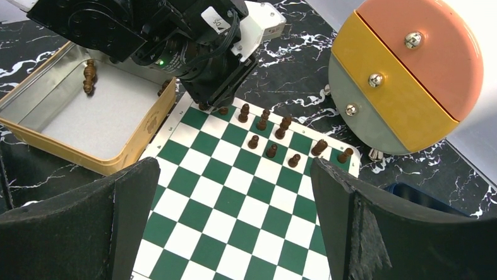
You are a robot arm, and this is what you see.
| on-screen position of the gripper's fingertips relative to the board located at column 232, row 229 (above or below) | above |
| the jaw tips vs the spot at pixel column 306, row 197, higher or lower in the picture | higher |
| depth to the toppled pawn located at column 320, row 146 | 0.452m |
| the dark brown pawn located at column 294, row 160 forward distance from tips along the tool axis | 0.164m |
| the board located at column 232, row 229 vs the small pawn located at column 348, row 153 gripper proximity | the board |
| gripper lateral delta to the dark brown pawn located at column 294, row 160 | right by 0.086m |
